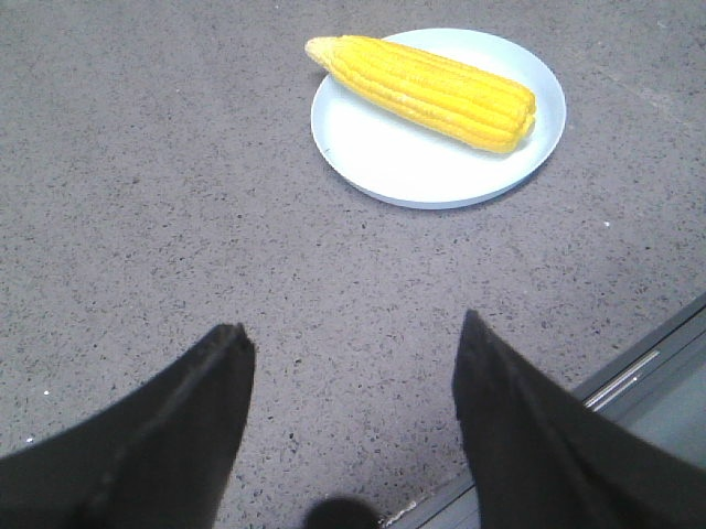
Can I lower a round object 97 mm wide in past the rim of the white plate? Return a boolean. True
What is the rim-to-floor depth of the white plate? ~15 mm
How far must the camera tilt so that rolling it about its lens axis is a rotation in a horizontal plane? ~33 degrees
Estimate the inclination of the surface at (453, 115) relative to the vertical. ~31 degrees
